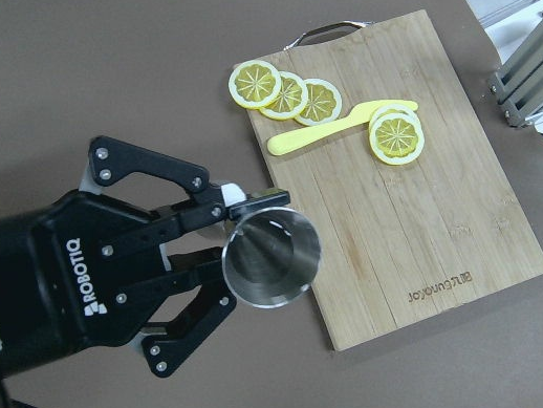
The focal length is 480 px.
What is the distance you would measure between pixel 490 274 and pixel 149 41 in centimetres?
45.5

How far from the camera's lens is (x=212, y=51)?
0.570 meters

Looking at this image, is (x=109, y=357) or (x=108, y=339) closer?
(x=108, y=339)

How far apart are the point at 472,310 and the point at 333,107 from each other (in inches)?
10.22

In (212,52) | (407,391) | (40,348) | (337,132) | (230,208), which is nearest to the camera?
(40,348)

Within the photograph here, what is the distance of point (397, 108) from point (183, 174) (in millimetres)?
348

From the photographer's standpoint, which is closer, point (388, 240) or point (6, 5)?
point (388, 240)

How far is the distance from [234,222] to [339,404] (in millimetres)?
295

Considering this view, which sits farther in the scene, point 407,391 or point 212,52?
point 212,52

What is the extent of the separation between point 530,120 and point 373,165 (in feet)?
0.607

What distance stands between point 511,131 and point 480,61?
93mm

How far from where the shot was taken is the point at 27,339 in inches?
8.27

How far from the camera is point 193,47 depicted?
0.571 m

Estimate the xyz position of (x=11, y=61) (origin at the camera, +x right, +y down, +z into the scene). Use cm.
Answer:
(-29.4, -16.1, 56.2)

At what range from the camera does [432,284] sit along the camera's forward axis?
482mm

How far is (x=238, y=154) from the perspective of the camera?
535mm

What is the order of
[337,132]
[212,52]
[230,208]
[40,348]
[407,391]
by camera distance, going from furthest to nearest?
[212,52] → [337,132] → [407,391] → [230,208] → [40,348]

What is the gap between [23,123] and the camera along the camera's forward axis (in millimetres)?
541

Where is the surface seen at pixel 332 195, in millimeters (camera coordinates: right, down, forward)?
(64, -9, 506)

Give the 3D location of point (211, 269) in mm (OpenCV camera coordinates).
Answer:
(-31, 34, 251)

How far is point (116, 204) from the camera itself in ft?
0.748

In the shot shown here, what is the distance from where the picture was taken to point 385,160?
511 millimetres

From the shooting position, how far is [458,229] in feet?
1.637
